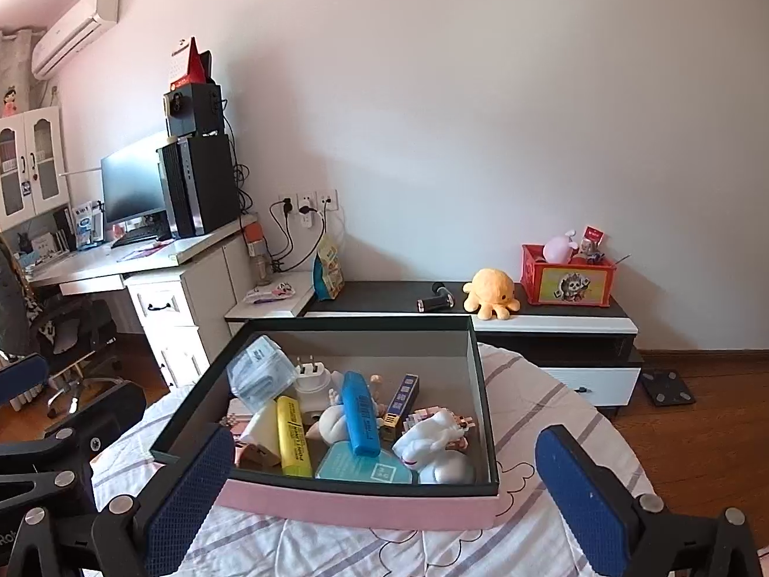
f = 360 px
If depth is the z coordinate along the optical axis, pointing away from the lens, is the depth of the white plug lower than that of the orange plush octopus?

Yes

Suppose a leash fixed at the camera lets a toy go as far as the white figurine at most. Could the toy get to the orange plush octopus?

No

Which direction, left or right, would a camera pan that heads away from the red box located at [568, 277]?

Left

